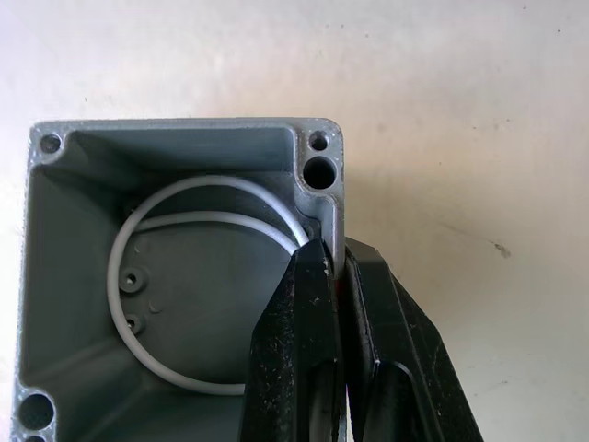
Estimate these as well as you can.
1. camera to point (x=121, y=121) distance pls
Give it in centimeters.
~7.9 centimeters
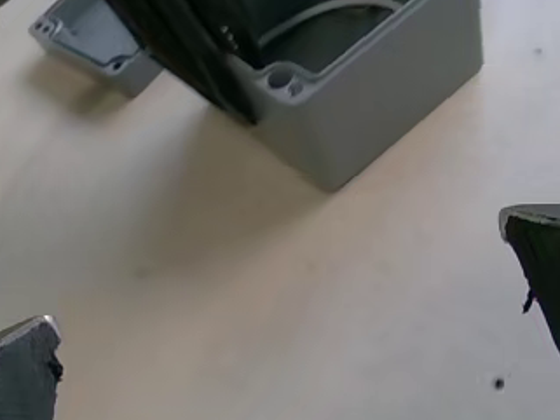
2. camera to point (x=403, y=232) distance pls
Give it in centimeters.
~21.1 centimeters
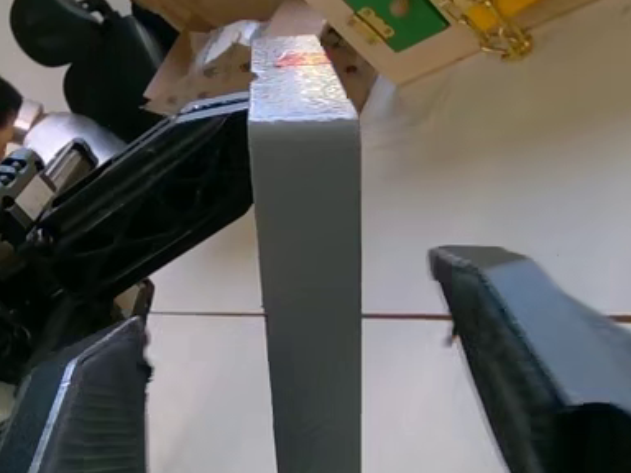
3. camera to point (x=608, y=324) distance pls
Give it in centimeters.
~7.5 centimeters
